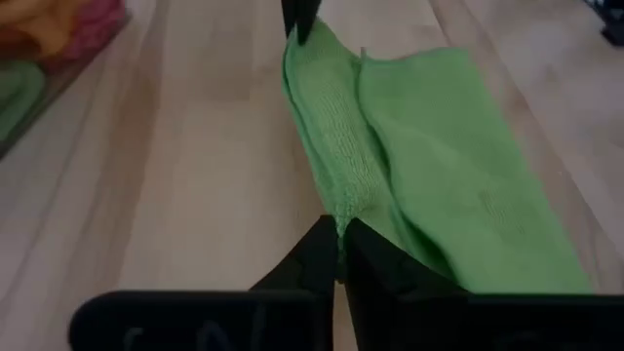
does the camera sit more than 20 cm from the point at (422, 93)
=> yes
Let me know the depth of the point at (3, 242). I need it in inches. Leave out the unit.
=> 6.7
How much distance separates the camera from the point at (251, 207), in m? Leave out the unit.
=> 0.194
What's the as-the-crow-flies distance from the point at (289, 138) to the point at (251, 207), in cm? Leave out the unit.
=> 5.9
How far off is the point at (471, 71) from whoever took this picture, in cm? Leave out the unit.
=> 27.0
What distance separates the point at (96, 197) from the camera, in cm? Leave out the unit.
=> 18.9
